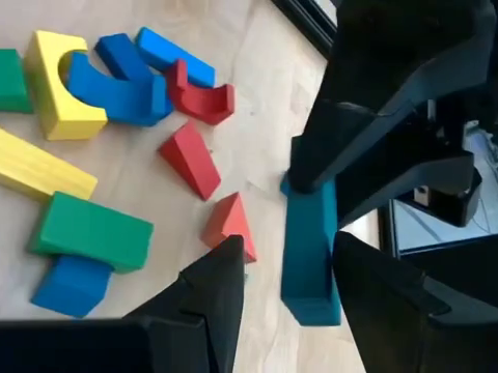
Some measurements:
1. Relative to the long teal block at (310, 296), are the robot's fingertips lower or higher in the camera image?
higher
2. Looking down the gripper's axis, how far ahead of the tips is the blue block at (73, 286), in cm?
5.3cm
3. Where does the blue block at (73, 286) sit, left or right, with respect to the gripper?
left
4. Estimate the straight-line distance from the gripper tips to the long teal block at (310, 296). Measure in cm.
1.8cm
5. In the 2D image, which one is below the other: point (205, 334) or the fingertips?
point (205, 334)
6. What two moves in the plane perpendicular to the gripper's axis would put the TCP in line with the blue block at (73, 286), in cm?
left: 11.0cm / down: 5.7cm
